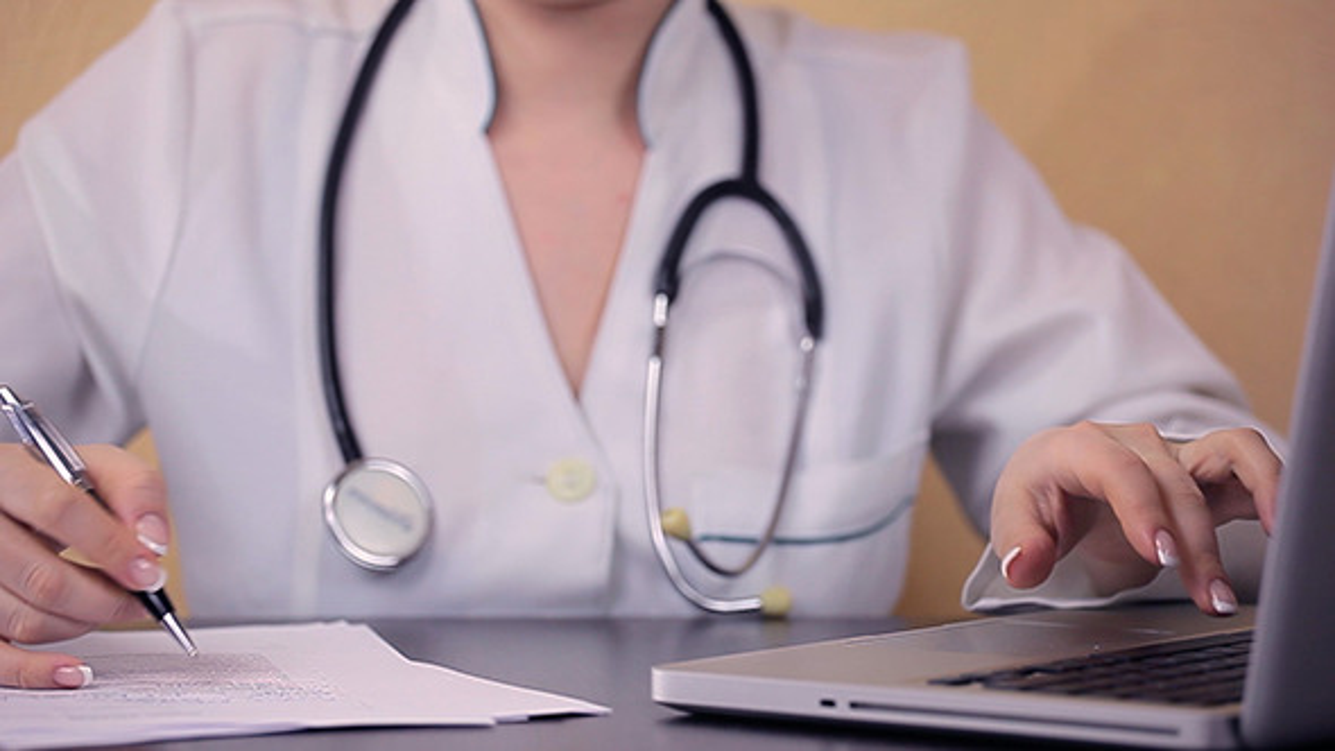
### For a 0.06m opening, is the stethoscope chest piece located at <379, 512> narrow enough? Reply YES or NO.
YES

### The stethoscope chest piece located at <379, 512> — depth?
Maybe 100.0cm.

